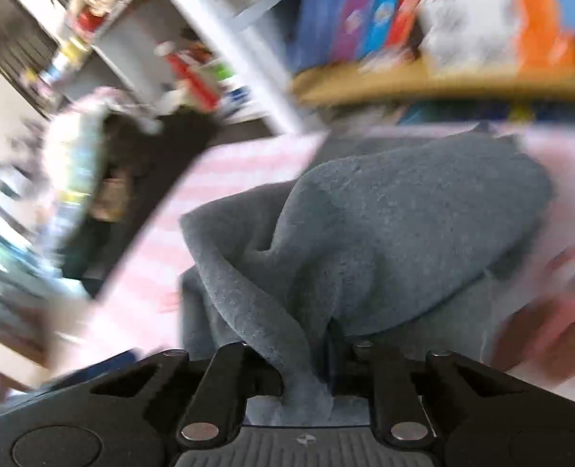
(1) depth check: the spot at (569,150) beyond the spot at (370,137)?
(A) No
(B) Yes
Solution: (A) No
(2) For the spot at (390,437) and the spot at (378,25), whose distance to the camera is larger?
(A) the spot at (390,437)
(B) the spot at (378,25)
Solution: (B) the spot at (378,25)
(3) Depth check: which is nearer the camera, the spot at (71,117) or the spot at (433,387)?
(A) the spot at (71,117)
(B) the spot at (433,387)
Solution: (B) the spot at (433,387)
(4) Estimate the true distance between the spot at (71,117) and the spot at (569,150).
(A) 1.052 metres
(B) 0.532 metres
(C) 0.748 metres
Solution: (C) 0.748 metres
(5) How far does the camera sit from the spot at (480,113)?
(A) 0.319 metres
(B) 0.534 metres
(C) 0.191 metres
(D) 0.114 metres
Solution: (A) 0.319 metres
